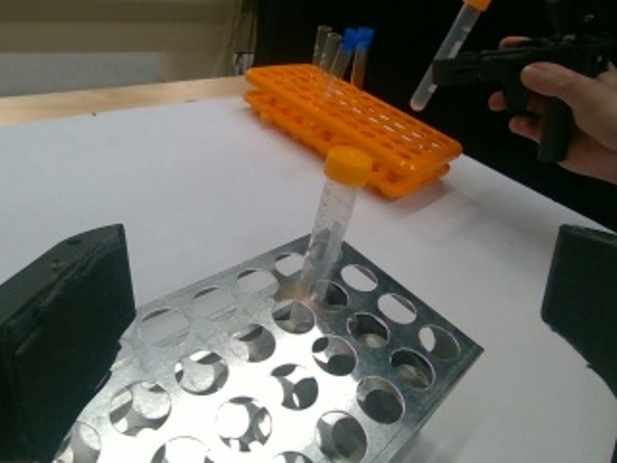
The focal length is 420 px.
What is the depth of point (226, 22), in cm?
177.9
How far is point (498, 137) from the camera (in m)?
1.026
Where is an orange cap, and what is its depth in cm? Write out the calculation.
Location: (348, 166)
Edge pixels: (324, 166), (371, 166)
Size in the image = 371 - 324 = 47 px
Real size: about 2.0 cm
Distance from the camera = focal length * real size / size in the image = 420 * 2.0 / 47 = 17.9 cm
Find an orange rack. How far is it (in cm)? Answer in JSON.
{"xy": [317, 108], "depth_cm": 44.7}
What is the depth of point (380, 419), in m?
0.156
